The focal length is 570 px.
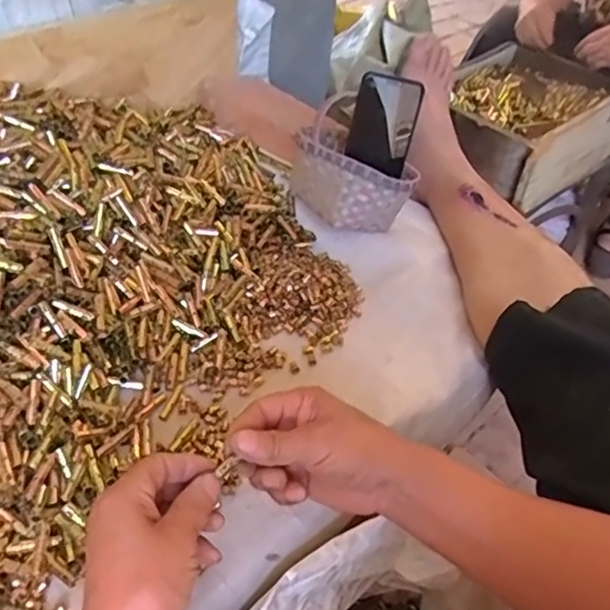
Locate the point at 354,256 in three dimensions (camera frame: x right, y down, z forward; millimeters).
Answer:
(60, -59, 696)

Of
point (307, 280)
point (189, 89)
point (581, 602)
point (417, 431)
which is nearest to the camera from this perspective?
point (581, 602)

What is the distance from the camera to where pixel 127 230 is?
0.60 m

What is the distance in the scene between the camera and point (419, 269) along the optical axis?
2.203 feet

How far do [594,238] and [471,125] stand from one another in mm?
699

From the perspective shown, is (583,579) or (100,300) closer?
(583,579)

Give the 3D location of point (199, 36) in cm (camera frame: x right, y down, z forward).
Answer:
(-15.1, -38.4, 82.1)

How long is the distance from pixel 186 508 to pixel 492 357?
0.35 m

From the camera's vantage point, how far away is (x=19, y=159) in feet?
1.88

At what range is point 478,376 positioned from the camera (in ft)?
1.97

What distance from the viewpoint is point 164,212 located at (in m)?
0.63

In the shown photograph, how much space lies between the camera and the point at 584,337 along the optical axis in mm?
497

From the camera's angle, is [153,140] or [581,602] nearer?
[581,602]

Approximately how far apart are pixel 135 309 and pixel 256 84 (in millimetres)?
468

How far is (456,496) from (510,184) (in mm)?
714

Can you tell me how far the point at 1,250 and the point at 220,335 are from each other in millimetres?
222

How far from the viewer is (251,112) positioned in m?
0.82

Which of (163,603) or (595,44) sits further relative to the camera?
(595,44)

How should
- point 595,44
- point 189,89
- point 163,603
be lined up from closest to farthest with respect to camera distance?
point 163,603 < point 189,89 < point 595,44

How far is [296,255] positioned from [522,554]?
16.42 inches

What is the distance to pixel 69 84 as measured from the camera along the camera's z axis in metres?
0.73

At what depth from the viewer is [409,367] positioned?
58.6 cm

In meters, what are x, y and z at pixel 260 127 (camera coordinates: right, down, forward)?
(-0.063, -0.250, 0.811)
